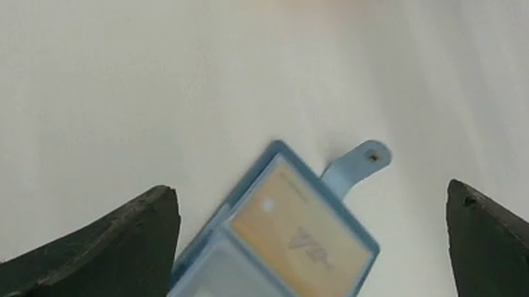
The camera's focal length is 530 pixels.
From the jaws, how far left or right is the tan-yellow card at (x=286, y=224)?
Answer: left: 0.013 m
how much further does the gripper need to advance to be level with the tan-yellow card at (x=286, y=224)
[A] 0.045 m
[B] 0.078 m
[C] 0.015 m
[D] 0.026 m
Answer: [B] 0.078 m
